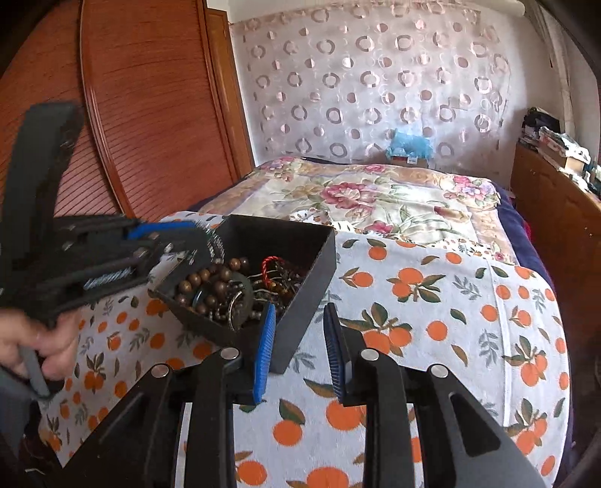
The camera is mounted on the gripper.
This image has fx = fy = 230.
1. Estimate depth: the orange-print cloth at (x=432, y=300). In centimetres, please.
19.5 cm.
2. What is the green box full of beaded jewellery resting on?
The box is black, not green; it's over the fruit-print cloth
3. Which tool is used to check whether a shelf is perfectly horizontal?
A spirit level
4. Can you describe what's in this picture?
A black box of beads and bracelets sits over a bed covered with an orange-print cloth, with gripper jaws in front, another hand-held gripper at the left, and a wooden wardrobe and patterned curtain behind.
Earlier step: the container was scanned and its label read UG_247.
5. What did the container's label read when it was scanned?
The label read UG_247.
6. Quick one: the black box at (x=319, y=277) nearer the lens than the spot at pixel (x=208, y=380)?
Nope.
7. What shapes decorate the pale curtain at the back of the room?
Rings and dots
